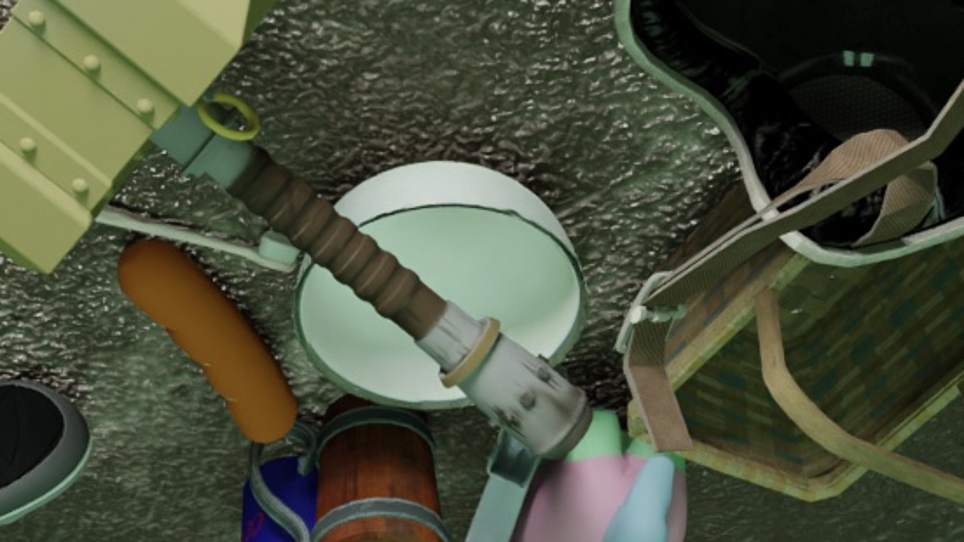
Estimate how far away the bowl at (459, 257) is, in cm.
85.3
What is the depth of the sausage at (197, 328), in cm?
90.7
